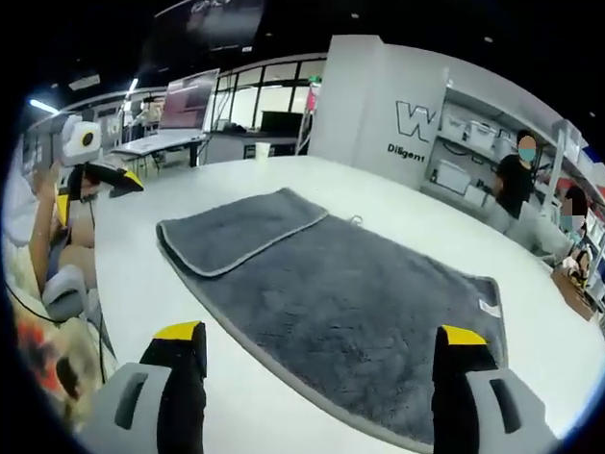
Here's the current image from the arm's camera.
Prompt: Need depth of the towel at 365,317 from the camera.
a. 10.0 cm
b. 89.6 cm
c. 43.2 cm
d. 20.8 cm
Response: d

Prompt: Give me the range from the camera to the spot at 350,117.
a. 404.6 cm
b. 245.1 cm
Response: b

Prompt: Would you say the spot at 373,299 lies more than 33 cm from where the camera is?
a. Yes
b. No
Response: b

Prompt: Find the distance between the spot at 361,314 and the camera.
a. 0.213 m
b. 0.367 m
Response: a

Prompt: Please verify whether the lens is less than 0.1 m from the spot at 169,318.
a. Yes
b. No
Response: b

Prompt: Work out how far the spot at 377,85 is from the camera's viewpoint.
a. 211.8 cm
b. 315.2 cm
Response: a

